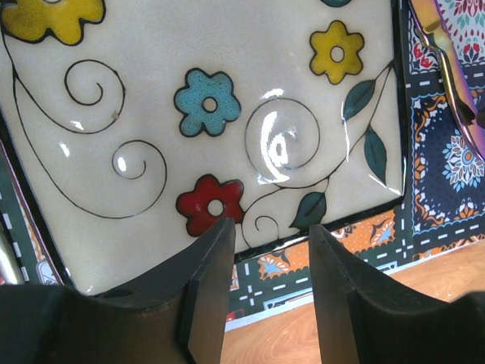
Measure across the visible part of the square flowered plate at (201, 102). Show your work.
Physical span ≈ 21.5 cm
Edge pixels: (4, 139), (406, 139)
Apparent span = 406 - 4 = 402 px
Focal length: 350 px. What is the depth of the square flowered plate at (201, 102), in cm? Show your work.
Distance from the camera = focal length · physical span / apparent span = 350 · 21.5 / 402 = 18.7 cm
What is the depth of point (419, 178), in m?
0.253
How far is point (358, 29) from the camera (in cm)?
20.1
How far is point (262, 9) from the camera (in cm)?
18.6
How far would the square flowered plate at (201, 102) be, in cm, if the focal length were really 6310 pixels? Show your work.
Distance from the camera = focal length · physical span / apparent span = 6310 · 21.5 / 402 = 337.5 cm
